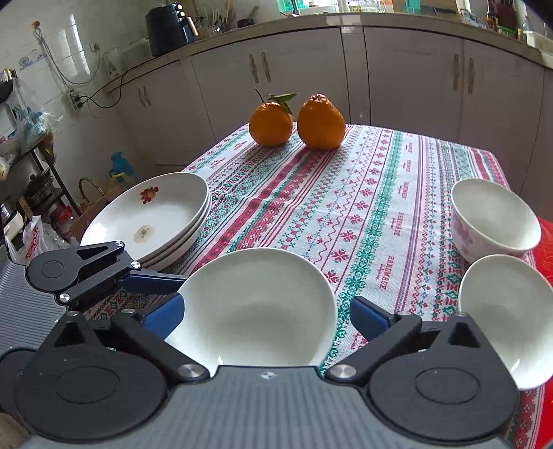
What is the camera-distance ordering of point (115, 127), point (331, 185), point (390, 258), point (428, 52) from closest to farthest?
point (390, 258) → point (331, 185) → point (428, 52) → point (115, 127)

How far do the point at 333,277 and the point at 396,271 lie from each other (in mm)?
60

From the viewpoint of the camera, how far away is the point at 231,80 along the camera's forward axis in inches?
40.74

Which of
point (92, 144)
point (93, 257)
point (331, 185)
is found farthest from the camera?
point (92, 144)

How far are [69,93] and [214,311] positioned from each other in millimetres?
1820

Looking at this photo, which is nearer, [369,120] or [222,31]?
[369,120]

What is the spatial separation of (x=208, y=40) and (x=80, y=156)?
1.15m

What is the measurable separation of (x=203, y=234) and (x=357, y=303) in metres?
0.22

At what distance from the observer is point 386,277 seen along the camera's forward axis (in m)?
0.21

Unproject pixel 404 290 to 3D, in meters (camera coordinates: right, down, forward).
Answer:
(0.118, 0.046, 0.197)

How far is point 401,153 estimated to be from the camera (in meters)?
0.37

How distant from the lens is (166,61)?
1051 mm

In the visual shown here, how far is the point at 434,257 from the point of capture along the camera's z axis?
211 mm

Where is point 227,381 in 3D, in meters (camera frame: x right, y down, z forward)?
(-0.009, 0.034, 0.053)

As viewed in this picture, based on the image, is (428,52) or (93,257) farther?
(428,52)

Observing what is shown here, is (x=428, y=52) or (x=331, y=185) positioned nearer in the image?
(x=331, y=185)

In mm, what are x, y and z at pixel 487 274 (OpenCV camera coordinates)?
(169, 28, 142)

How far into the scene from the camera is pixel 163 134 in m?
1.48

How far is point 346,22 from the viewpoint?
0.64 metres

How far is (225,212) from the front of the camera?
1.062 ft

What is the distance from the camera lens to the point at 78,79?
1.11 metres

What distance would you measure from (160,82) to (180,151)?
18.90 inches

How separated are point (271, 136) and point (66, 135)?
1.61 m
